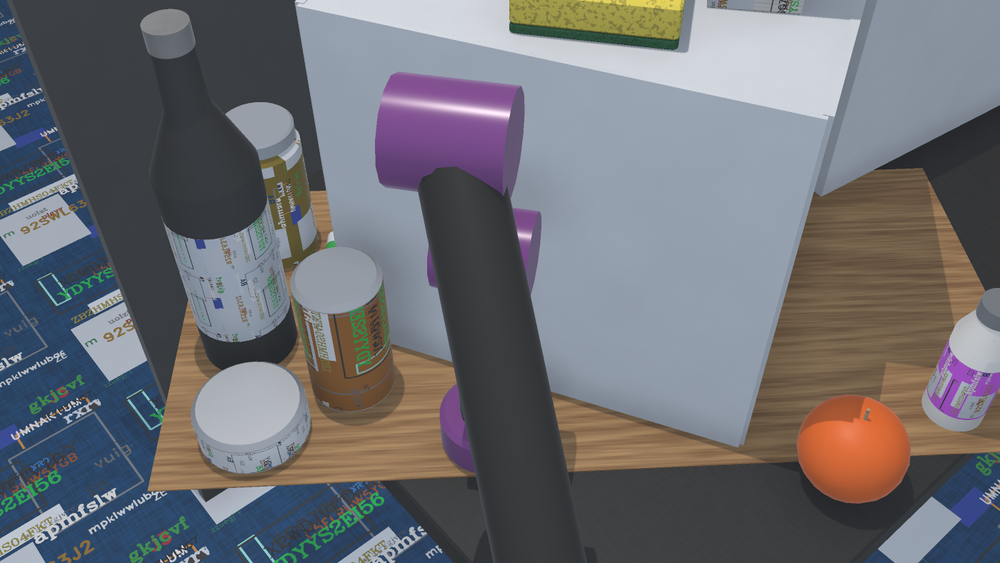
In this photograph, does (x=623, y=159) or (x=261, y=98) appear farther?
(x=261, y=98)

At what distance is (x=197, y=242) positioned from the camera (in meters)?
0.74

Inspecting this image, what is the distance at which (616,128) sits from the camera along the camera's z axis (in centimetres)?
62.5

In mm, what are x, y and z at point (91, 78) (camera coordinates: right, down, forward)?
(-410, -203, 1049)

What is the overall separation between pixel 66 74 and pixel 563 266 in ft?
1.94

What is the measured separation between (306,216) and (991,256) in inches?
23.81

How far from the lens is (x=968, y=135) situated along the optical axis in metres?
1.05

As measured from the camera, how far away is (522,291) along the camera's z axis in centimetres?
48.8

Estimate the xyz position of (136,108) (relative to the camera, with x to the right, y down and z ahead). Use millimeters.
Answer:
(-383, -182, 1104)

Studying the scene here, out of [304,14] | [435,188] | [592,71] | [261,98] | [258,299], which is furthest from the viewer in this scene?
[261,98]

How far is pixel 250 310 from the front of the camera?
2.601 feet

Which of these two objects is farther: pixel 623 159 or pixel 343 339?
pixel 343 339

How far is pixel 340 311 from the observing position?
2.389ft

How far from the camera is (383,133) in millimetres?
485

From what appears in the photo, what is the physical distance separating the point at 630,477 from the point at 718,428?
0.08 meters

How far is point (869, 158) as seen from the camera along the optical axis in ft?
3.24

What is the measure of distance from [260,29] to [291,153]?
0.36 meters

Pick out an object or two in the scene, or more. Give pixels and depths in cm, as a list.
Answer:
- bottle (215, 208): 71.5 cm
